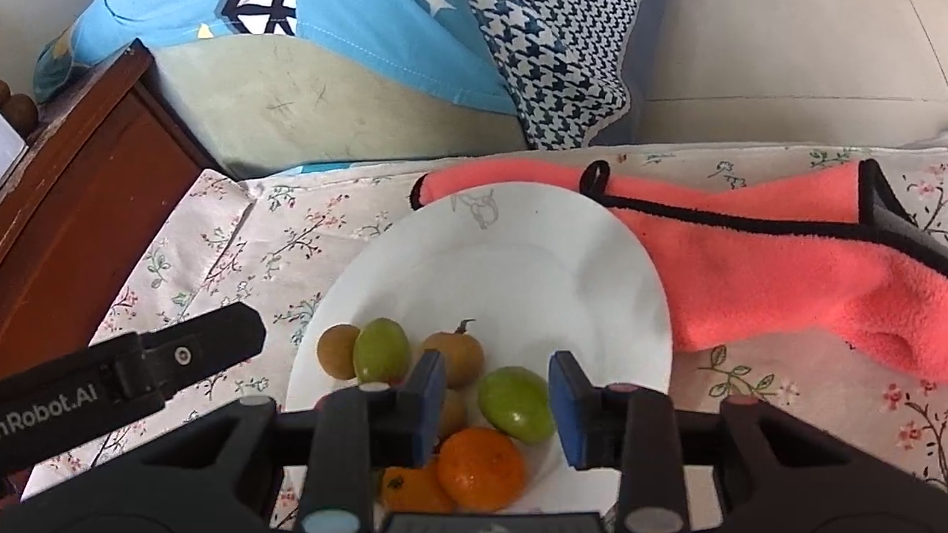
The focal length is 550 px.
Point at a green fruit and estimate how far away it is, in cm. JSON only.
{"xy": [513, 395], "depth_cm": 20.9}
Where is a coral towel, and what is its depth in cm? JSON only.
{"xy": [820, 249], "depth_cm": 18.0}
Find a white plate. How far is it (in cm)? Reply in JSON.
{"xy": [545, 272], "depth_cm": 26.6}
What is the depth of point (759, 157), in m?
0.28
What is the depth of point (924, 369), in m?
0.16
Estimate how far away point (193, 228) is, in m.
0.44
